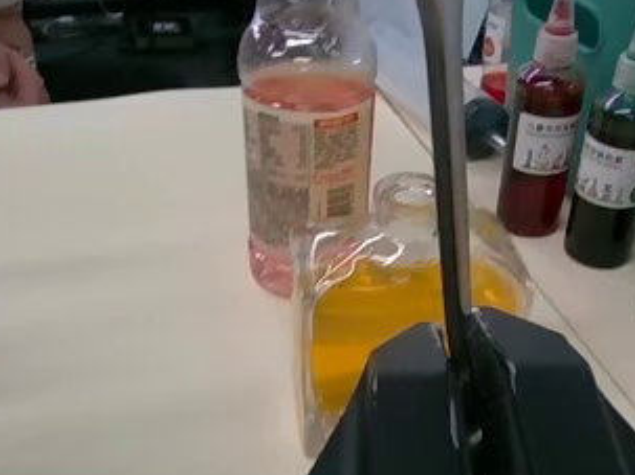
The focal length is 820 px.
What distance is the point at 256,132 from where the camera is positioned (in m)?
0.389

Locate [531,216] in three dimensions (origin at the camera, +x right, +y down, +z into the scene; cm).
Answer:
(12.5, -1.2, 47.5)

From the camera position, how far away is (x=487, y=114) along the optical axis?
1.767 ft

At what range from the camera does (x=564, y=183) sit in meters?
0.469

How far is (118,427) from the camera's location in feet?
1.150

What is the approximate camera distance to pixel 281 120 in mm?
379

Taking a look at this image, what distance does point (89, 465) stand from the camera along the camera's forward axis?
33.3cm

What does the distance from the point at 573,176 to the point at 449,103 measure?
41.5cm

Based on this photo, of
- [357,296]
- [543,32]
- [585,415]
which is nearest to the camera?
[585,415]

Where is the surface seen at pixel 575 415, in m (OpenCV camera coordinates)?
(0.022, 0.015, 0.069)

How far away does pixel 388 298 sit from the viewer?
0.317m

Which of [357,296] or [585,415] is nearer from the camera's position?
[585,415]

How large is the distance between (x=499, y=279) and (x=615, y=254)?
0.534 feet

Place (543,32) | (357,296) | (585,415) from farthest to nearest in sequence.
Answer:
(543,32), (357,296), (585,415)

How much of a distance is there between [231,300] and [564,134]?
0.659ft

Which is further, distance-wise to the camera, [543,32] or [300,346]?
[543,32]

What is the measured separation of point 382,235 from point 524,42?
0.252 metres

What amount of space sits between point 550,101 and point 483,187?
96 millimetres

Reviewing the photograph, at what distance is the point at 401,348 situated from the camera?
81 mm

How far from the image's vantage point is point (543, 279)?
1.467 ft

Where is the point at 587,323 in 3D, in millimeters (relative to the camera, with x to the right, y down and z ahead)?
(140, 44, 416)

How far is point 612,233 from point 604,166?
0.042 meters
